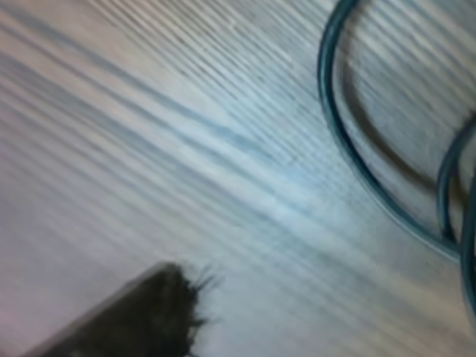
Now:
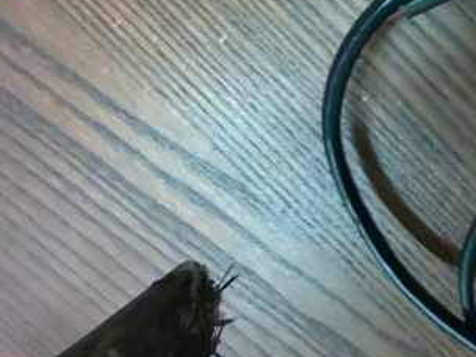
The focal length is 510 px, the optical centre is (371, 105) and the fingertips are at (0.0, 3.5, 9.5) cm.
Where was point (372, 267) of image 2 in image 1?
[367, 204]
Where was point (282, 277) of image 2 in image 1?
[293, 220]
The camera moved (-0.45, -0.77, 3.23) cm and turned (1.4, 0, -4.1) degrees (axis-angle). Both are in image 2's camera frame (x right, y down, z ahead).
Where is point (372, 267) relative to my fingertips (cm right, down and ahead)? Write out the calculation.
Match in image 1: (367, 204)
Lens distortion: small
Without the rotation = (367, 204) rotated by (-1.4, 0, 4.1) degrees = (359, 216)
Parallax in y = 216 - 267 = -51 px
Pixels from centre = 216 - 105 = 111 px
Depth = (focal length * move down - pixels from centre * move ahead) / parallax = (510 * (-0.77) - 111 * 3.23) / (-51) = (-392.7 - 358.53) / (-51) = -751.23 / (-51) = 14.7 cm
Right of the camera = (x - centre x) * depth / focal length = (372 - 371) * 14.7 / 510 = 0.0 cm
Down from the camera = (y - centre y) * depth / focal length = (267 - 105) * 14.7 / 510 = 4.7 cm
Offset = (right, down, depth) - fingertips = (0.0, 4.7, 14.7) - (0.0, 3.5, 9.5) = (0.0, 1.2, 5.2) cm
Between the fingers? no
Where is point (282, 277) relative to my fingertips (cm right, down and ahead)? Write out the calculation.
Match in image 1: (293, 220)
Lens distortion: small
Without the rotation = (293, 220) rotated by (-1.4, 0, 4.1) degrees = (284, 227)
Parallax in y = 227 - 277 = -50 px
Pixels from centre = 227 - 105 = 122 px
Depth = (focal length * move down - pixels from centre * move ahead) / parallax = (510 * (-0.77) - 122 * 3.23) / (-50) = (-392.7 - 394.06) / (-50) = -786.76 / (-50) = 15.7 cm
Right of the camera = (x - centre x) * depth / focal length = (282 - 371) * 15.7 / 510 = -2.7 cm
Down from the camera = (y - centre y) * depth / focal length = (277 - 105) * 15.7 / 510 = 5.3 cm
Offset = (right, down, depth) - fingertips = (-2.7, 5.3, 15.7) - (0.0, 3.5, 9.5) = (-2.7, 1.8, 6.2) cm
Between the fingers? no
